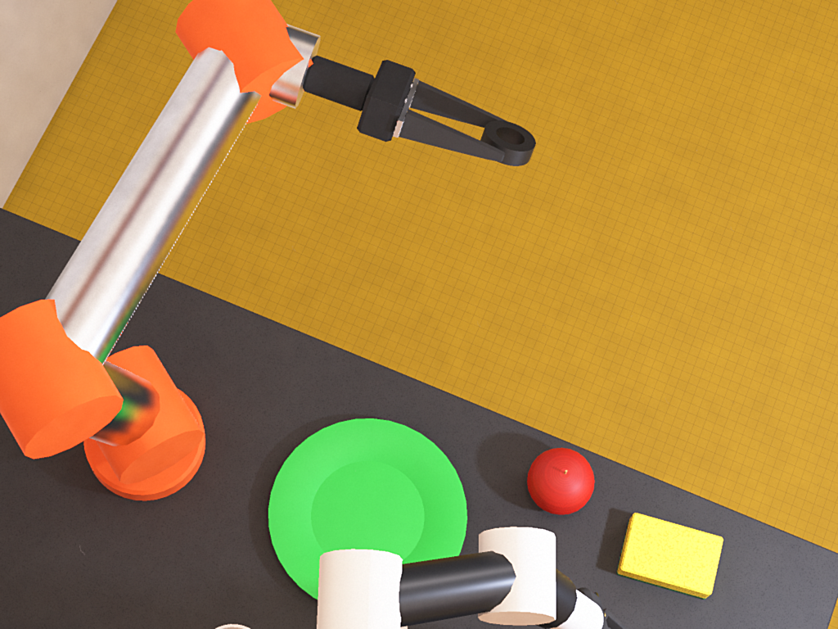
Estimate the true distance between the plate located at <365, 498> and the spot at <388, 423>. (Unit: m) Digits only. 0.09
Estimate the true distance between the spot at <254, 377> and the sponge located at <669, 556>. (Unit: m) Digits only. 0.53
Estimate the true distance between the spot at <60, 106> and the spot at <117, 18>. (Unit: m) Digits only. 0.20
